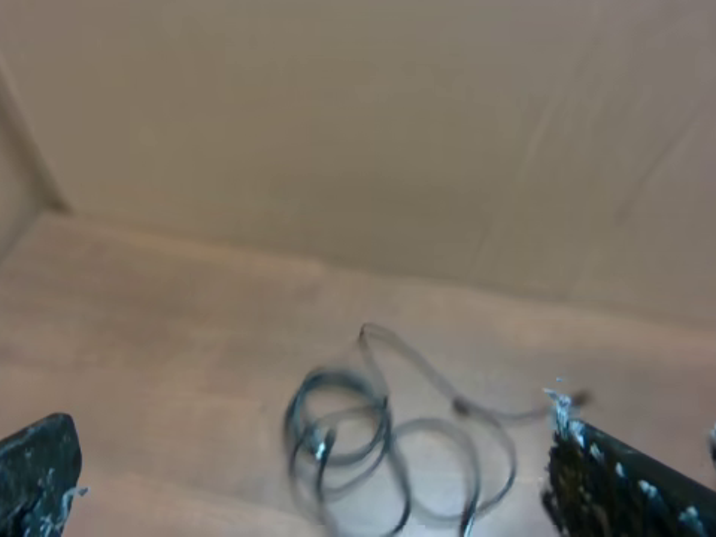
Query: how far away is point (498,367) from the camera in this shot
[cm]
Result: 68.9
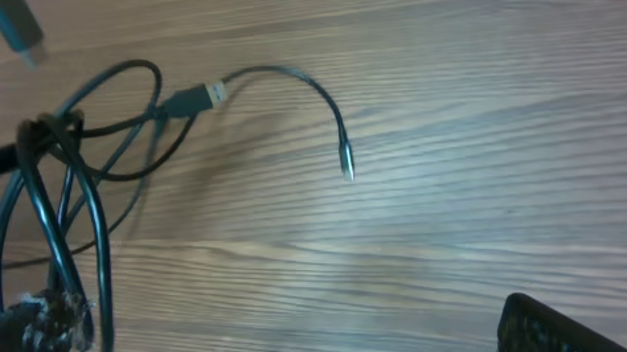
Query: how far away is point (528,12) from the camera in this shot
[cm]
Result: 37.3
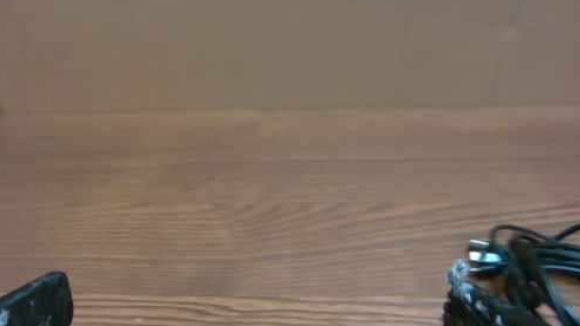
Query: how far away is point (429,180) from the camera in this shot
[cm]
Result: 43.9
